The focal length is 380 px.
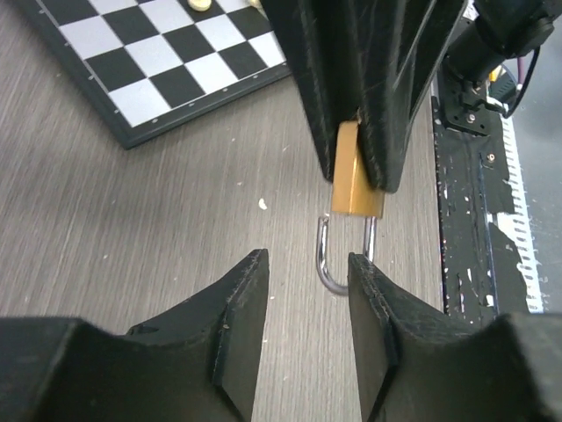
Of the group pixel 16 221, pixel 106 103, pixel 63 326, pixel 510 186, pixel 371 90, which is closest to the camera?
pixel 63 326

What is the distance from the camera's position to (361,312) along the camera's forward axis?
3.99 inches

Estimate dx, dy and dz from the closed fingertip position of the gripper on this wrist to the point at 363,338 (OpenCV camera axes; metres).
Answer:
(0.012, 0.015, -0.050)

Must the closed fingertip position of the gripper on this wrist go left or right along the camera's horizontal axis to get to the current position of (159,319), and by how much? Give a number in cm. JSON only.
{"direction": "left", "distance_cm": 3.6}

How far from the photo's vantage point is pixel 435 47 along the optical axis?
0.132 m

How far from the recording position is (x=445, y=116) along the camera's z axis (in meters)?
0.444

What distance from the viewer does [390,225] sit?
37.5cm

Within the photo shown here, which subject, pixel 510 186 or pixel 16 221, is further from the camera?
pixel 510 186

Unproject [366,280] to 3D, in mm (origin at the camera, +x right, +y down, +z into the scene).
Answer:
(24, 20, 106)

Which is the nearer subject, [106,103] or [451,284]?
[106,103]

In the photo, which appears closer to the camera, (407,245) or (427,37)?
(427,37)

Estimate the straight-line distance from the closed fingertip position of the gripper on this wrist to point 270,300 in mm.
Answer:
178

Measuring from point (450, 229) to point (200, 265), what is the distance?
0.263 m

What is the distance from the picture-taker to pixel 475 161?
44.0 centimetres

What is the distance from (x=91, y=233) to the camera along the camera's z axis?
298 millimetres

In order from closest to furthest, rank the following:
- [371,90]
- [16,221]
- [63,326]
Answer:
[63,326] → [371,90] → [16,221]

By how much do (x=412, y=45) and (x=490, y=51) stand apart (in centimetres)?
39.7

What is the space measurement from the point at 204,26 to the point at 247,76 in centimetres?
6.4

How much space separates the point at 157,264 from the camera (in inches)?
11.94

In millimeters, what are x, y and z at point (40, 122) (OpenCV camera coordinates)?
(-190, -70, 317)

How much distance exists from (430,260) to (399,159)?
0.904 ft

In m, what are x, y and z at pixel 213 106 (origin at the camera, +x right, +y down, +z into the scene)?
(-0.059, -0.092, 0.343)

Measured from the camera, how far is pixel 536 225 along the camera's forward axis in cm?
43.1

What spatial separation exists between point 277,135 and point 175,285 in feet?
0.556

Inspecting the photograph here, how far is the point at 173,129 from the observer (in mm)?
347

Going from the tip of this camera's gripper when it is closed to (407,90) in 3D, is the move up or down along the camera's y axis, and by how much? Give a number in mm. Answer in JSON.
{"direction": "up", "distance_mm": 60}

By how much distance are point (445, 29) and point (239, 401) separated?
0.136 meters
